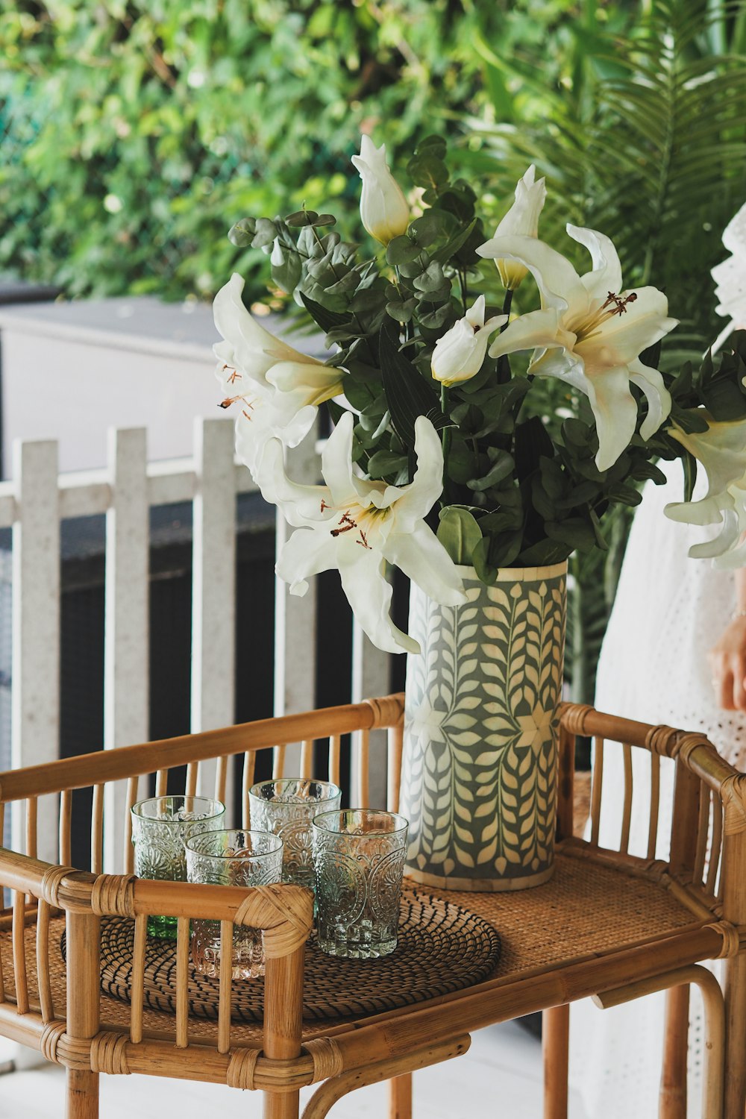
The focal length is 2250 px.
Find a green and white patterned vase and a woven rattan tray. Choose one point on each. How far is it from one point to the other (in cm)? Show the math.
Green and white patterned vase: at (484, 731), depth ≈ 169.3 cm
Woven rattan tray: at (327, 979), depth ≈ 153.9 cm
Gap in the image plane ≈ 19.6 cm
Depth gap = 169.3 − 153.9 = 15.4 cm
Distance = √(gap in the image plane² + depth gap²) = √(19.6² + 15.4²) = 24.9 cm
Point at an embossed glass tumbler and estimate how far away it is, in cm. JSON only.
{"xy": [358, 879], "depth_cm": 155.6}
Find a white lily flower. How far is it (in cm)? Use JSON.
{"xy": [591, 335], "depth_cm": 154.8}
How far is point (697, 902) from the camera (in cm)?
173.9
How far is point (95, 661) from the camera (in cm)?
264.7
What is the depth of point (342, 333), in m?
1.586
